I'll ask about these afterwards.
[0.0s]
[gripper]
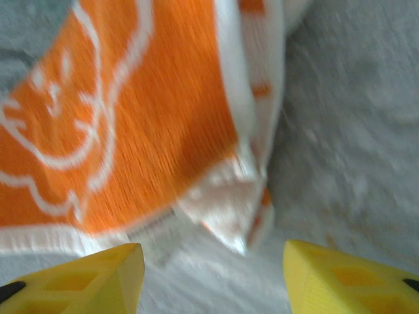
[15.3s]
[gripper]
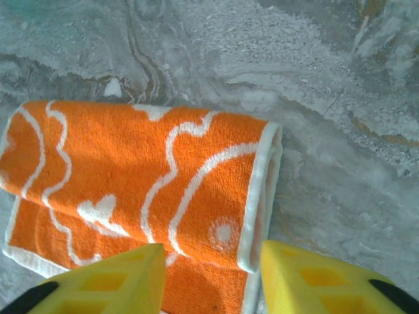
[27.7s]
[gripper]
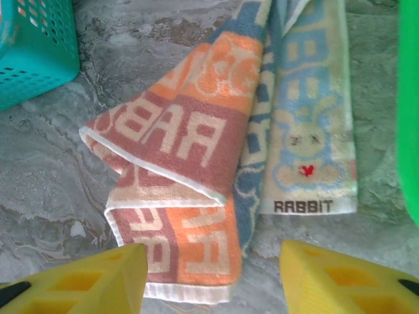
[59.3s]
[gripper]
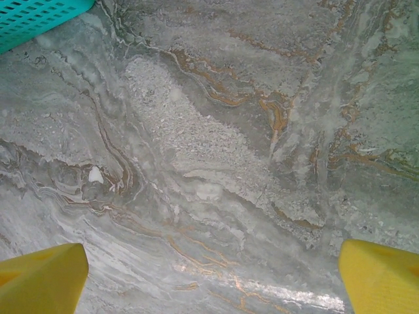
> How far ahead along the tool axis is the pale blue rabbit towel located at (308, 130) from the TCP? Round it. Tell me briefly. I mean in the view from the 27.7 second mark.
Approx. 13 cm.
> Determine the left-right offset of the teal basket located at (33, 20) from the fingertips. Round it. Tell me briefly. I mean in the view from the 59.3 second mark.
My estimate is 18 cm left.
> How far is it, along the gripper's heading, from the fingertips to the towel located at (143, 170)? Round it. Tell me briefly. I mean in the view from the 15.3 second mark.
That'd be 9 cm.
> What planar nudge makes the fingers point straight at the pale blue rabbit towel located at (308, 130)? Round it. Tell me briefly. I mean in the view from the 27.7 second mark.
Move 8 cm right and 0 cm up.
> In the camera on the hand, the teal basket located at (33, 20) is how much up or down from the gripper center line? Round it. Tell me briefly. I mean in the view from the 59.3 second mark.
About 9 cm up.
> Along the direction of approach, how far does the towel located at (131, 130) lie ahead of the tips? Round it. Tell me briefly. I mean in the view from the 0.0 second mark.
Approx. 3 cm.
